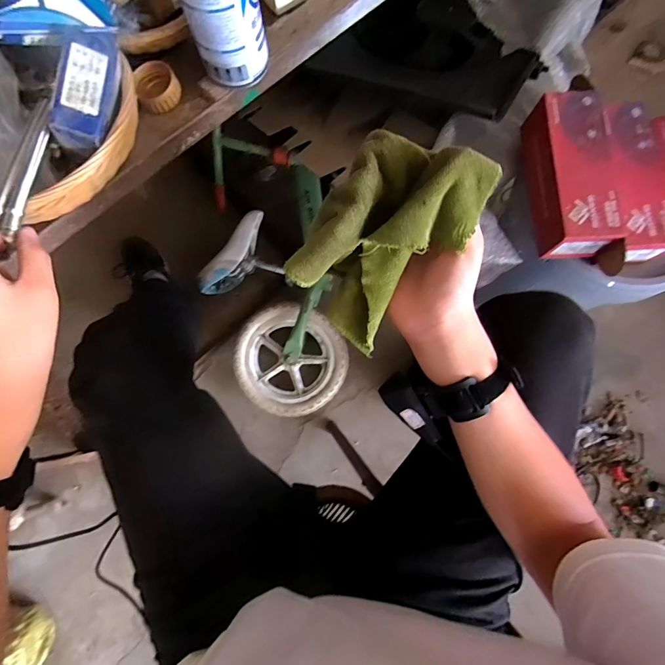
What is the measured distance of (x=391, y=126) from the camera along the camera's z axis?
2.331 feet

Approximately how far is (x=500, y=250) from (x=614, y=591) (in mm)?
511

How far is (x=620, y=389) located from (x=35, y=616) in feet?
4.574

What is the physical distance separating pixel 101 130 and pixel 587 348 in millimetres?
485

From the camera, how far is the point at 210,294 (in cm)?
85.2

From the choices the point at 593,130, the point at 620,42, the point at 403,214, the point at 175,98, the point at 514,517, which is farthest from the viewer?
the point at 620,42

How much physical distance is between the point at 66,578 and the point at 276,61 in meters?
1.072

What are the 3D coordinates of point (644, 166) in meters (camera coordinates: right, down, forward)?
(0.428, -0.228, 0.524)

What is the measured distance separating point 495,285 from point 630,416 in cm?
45.2

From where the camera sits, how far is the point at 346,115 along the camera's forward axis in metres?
0.736

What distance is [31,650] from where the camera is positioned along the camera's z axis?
0.750m

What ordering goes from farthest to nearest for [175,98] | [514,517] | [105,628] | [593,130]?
[105,628] > [593,130] > [175,98] > [514,517]

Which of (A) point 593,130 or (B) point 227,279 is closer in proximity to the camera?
(A) point 593,130

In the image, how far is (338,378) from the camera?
2.818 feet

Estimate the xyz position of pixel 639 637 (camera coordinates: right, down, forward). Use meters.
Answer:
(0.185, 0.184, 0.230)

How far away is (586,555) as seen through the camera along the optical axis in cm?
29.4

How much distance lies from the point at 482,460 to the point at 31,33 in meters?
0.509

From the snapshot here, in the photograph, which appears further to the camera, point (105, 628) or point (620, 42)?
point (620, 42)

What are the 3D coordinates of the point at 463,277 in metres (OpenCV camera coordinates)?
(0.096, -0.040, 0.281)

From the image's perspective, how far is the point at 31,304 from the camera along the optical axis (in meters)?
0.260

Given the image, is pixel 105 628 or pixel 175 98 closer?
pixel 175 98

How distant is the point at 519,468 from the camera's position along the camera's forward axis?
1.085 ft

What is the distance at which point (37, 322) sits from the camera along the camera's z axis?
0.261 metres
